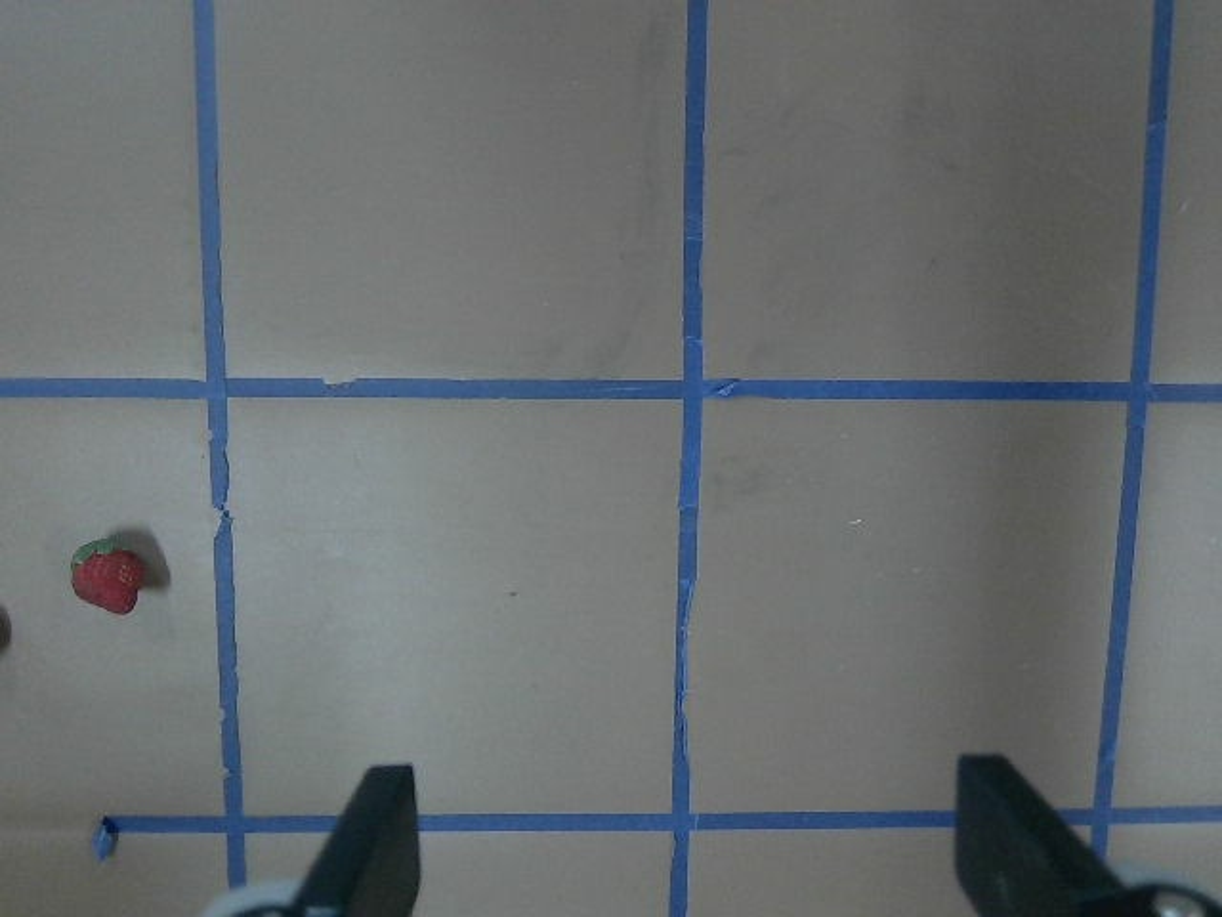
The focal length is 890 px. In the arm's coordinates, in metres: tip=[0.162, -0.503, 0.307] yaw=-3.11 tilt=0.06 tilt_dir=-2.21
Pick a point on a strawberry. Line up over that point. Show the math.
Strawberry: pixel (107, 574)
Spot straight below the gripper: (623, 537)
Offset right in the image ≈ -0.252 m
Offset up in the image ≈ -0.008 m
Image right, in the arm's axes = (cos(yaw), sin(yaw)) = (cos(-3.11), sin(-3.11)) = (-1.000, -0.032)
Image up, in the arm's axes = (-sin(yaw), cos(yaw)) = (0.032, -1.000)
Move = offset right · image right + offset up · image up = -0.252 · (-1.000, -0.032) + (-0.008) · (0.032, -1.000) = (0.252, 0.016) m
Target = tip + move = (0.162, -0.503) + (0.252, 0.016) = (0.414, -0.487) m
Distance to move = √(0.252² + 0.016²) = 0.253 m
Lined up before the move (within 0.02 m)? 0.253 ≥ 0.02, so no
